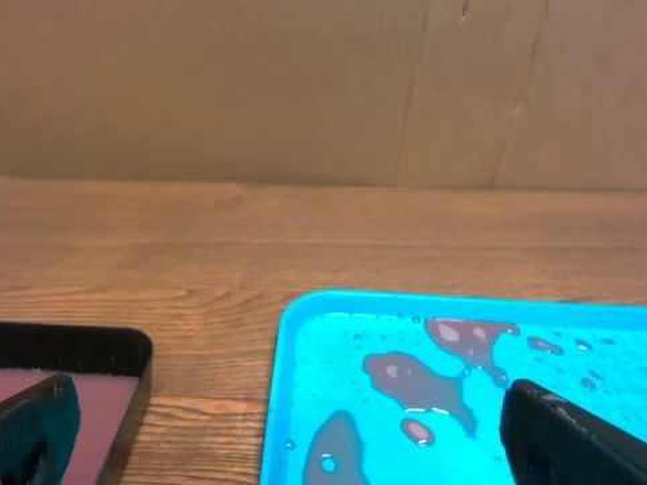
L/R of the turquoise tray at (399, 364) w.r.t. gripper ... right
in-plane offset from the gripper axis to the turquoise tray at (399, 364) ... 0.081 metres right / 0.153 metres down
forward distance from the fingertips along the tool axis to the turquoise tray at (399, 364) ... 0.183 metres
